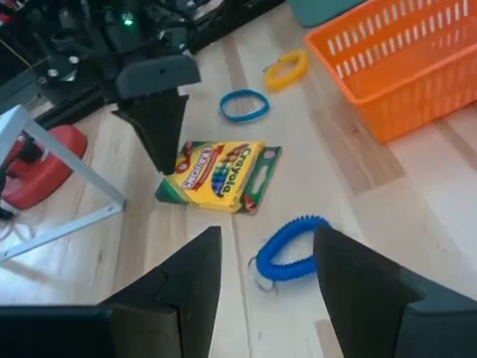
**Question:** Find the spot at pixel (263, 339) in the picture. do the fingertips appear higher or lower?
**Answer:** higher

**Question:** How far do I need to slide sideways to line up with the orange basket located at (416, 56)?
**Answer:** 14.2 cm to the right

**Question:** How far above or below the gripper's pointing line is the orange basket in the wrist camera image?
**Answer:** 6.4 cm up

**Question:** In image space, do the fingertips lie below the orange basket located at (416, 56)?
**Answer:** yes

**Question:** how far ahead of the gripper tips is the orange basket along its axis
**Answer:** 20.4 cm

